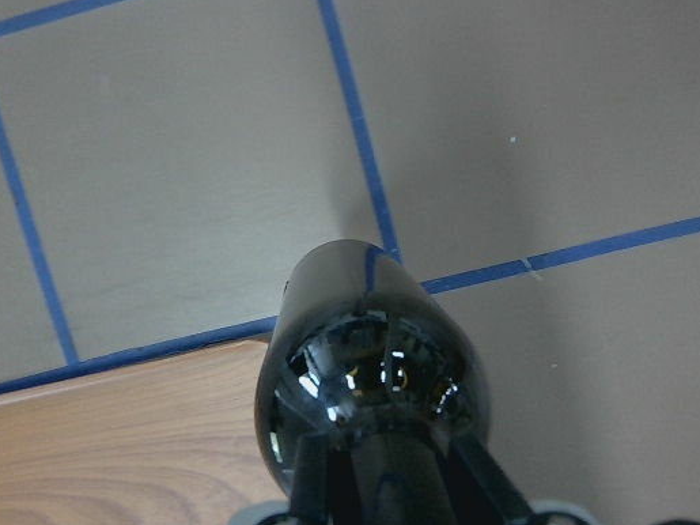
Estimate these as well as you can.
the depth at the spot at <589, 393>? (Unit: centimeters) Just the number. 44.1
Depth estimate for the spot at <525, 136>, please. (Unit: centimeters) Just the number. 41.5
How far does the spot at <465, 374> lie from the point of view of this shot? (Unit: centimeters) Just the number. 19.2
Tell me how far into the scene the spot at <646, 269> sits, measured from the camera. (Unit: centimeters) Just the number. 42.5
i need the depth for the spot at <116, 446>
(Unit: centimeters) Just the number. 46.3
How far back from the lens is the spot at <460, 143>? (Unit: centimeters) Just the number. 41.8
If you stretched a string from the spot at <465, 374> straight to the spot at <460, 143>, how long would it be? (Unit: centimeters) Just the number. 25.6
